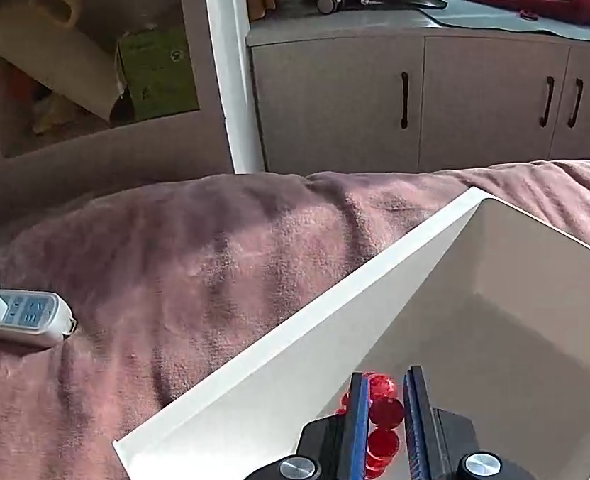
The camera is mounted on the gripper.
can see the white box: yes
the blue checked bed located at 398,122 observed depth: not in view
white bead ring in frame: no
